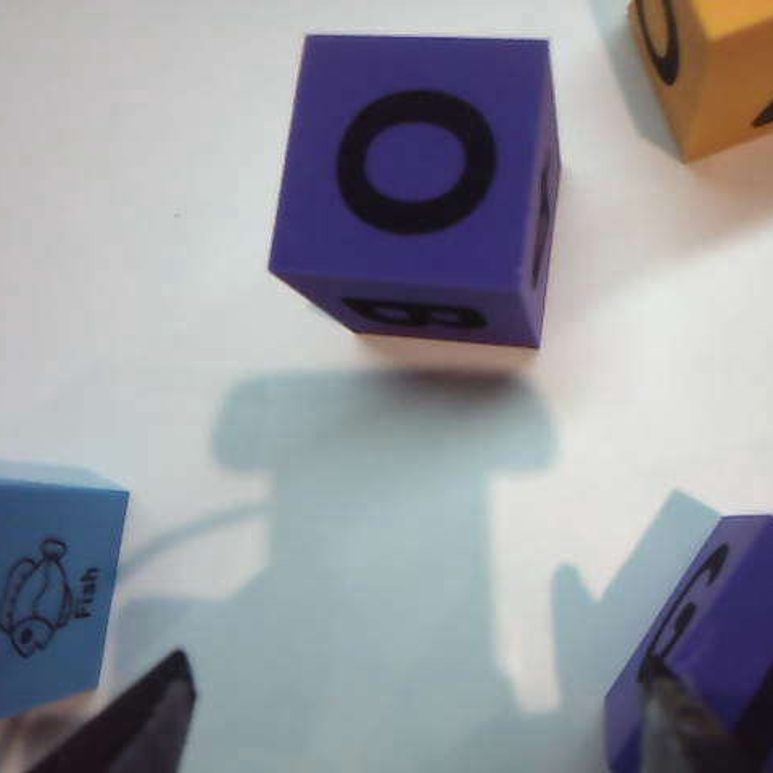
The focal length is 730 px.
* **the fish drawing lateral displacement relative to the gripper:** 3.6 inches left
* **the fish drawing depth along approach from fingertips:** 2.1 inches
